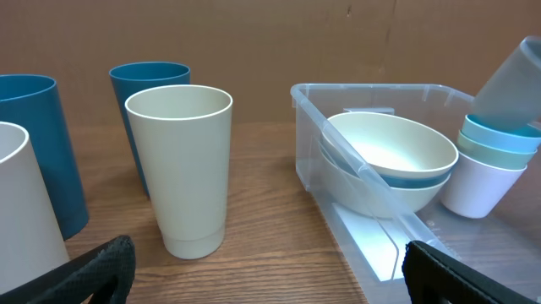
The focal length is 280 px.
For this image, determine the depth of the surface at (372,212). ~8.3 inches
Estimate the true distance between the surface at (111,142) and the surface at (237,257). ~14.3 inches
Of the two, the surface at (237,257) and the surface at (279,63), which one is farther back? the surface at (279,63)
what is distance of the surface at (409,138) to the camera ~15.9 inches
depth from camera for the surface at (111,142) ~20.1 inches
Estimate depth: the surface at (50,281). ~2.5 inches
